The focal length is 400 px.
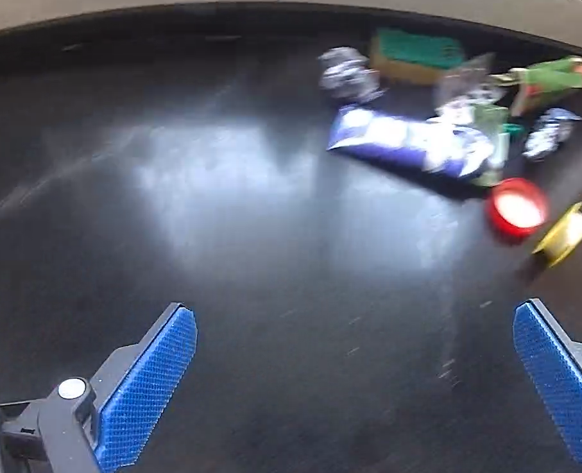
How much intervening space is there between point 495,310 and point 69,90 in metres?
0.476

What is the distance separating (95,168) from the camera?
1.061ft

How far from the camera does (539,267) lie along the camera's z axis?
10.94 inches

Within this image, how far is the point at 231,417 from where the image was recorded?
0.231 meters

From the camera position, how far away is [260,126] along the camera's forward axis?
1.138ft

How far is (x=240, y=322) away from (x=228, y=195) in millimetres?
103

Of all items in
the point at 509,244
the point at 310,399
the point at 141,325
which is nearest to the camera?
the point at 310,399

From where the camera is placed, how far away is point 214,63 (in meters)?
0.391

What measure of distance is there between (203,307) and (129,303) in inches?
2.20

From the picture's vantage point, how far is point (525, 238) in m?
0.292

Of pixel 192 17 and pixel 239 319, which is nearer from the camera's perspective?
pixel 239 319

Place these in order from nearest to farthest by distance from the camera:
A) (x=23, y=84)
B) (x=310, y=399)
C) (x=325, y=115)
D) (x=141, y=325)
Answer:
1. (x=310, y=399)
2. (x=141, y=325)
3. (x=325, y=115)
4. (x=23, y=84)

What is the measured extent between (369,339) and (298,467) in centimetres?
9.8

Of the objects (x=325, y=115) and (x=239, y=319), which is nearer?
(x=239, y=319)

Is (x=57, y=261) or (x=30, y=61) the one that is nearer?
(x=57, y=261)

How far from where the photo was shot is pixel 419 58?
0.360 meters

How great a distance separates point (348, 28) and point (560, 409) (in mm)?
432

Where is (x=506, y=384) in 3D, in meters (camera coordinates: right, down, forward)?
(0.147, 0.109, 0.235)

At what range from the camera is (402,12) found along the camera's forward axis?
388mm

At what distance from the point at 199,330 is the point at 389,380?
0.130 metres

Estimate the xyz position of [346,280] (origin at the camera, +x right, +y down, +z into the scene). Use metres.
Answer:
(0.039, 0.031, 0.276)

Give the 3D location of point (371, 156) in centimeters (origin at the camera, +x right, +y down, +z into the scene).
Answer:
(6.7, -6.8, 32.3)

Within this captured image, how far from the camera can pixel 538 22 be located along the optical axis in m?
0.369
